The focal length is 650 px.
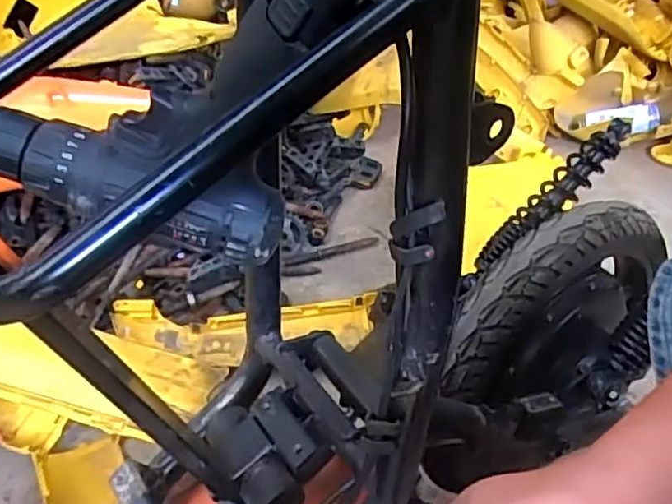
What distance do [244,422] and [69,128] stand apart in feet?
0.93

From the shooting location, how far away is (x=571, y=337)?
703mm

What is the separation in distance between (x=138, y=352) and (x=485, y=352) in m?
0.36

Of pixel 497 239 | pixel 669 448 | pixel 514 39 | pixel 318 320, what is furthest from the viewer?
pixel 514 39

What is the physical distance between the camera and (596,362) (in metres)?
0.66

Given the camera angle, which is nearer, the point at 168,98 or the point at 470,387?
the point at 168,98

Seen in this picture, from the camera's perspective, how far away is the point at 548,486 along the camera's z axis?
285mm

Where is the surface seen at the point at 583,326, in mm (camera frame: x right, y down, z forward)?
(276, 83, 706)

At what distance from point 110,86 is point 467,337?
0.88 m

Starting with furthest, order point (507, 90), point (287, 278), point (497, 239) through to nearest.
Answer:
1. point (507, 90)
2. point (287, 278)
3. point (497, 239)

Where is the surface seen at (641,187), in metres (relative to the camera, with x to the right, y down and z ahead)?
(0.644, -0.136, 1.311)

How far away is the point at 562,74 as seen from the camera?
4.759 feet

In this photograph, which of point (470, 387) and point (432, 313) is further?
point (470, 387)

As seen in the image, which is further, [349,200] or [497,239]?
[349,200]

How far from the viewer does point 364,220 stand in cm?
126.3

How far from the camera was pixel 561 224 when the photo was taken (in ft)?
2.05

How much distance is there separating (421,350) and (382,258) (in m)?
0.81

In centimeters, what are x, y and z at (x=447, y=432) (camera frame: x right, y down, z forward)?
(9.9, 15.8, 57.3)

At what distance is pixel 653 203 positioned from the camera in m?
1.29

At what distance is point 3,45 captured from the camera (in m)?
1.36

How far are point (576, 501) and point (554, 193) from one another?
0.54 meters

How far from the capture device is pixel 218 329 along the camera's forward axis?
103.8 cm

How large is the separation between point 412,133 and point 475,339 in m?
0.34
